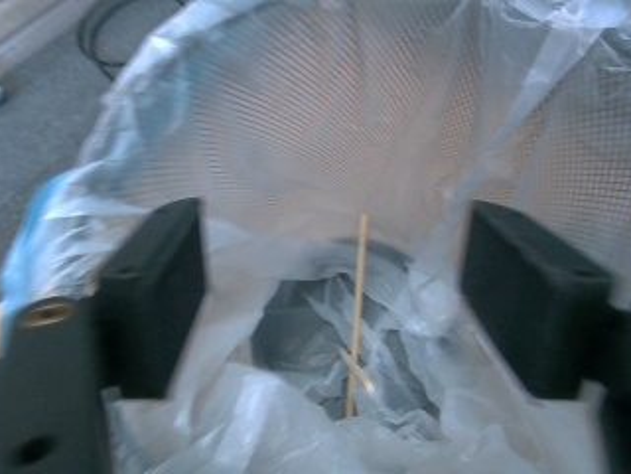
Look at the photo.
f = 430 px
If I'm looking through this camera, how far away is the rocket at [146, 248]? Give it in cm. not in this picture
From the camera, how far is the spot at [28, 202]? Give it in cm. 117.0
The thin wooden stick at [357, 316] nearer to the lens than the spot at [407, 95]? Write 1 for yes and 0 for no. 0
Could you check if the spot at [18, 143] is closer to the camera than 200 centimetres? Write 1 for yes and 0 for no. 1
